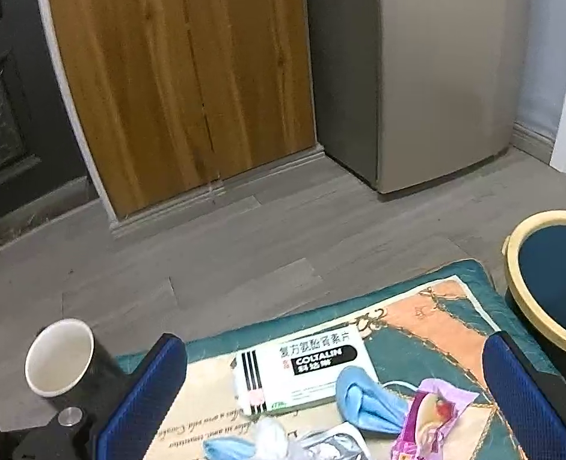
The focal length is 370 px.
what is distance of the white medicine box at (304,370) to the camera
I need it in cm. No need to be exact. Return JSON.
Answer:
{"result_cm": 33}
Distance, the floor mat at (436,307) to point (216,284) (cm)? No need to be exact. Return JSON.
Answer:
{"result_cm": 53}
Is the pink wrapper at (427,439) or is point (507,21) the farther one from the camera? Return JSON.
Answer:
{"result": "point (507,21)"}
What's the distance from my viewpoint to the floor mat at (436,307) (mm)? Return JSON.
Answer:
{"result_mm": 379}
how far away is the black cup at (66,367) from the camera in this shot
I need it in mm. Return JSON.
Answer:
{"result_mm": 273}
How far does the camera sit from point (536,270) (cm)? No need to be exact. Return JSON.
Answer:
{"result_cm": 46}
